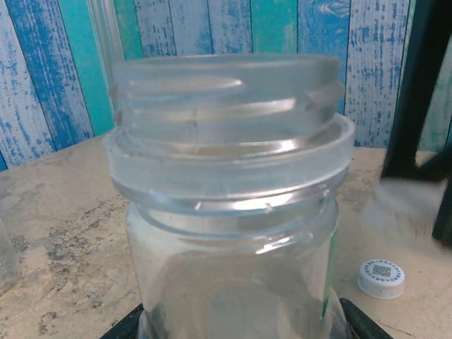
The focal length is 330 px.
Gust hitting the white cap seen at (381,279) on its outward-facing side: would it move left or right in the photo?
Answer: left
To centre the white cap seen at (381,279) in view, should the wrist camera pan right or left?
Answer: right
